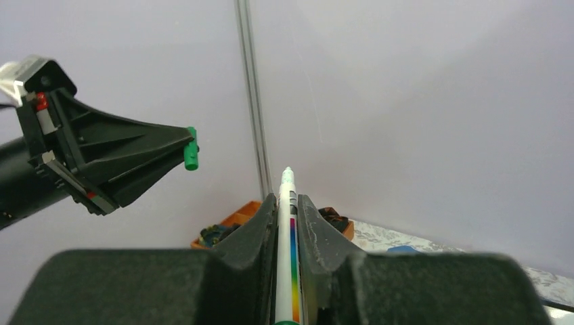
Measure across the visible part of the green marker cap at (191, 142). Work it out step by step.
True size ≈ 3.8 cm
Opposite edges: (191, 126), (191, 170)
Apparent size = 170 - 126 = 44 px
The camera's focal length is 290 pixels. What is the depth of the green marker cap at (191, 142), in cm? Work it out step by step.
Distance = focal length * true size / apparent size = 290 * 3.8 / 44 = 25.0 cm
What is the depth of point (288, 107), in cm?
87.1
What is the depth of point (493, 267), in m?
0.033
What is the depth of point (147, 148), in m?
0.225
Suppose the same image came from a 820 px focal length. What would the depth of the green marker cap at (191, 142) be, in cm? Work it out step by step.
Distance = focal length * true size / apparent size = 820 * 3.8 / 44 = 70.8 cm
